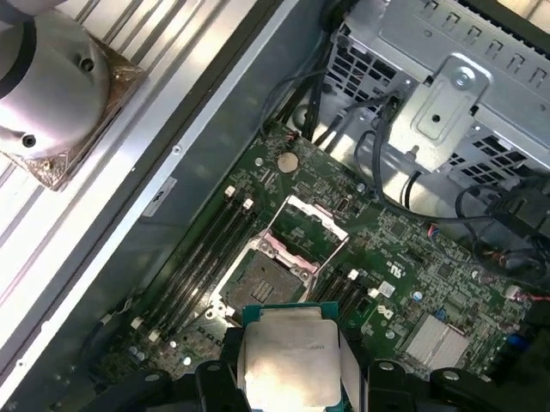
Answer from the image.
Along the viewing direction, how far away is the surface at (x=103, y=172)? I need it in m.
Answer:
Estimated at 0.358m.
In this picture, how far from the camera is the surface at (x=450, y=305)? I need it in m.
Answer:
I'd say 0.317m.
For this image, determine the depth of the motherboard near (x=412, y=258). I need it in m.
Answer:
Roughly 0.318m from the viewpoint.
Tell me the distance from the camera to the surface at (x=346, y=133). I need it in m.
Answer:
I'd estimate 0.346m.
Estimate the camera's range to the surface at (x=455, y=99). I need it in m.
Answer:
Roughly 0.249m from the viewpoint.
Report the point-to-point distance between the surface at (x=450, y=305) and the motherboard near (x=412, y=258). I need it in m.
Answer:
roughly 0.057m
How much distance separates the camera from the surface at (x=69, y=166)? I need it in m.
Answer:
It's about 0.349m away.
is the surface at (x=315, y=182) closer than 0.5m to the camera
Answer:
yes
